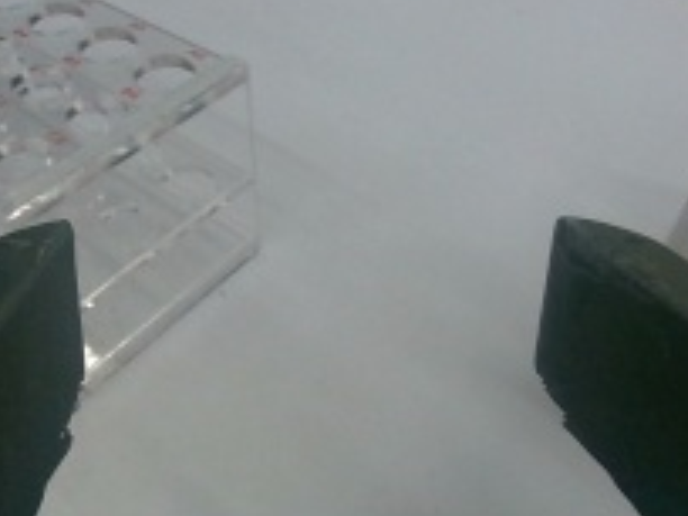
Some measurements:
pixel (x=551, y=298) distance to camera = 100 mm
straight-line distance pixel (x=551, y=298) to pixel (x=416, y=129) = 203 mm
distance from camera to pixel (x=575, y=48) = 337 mm
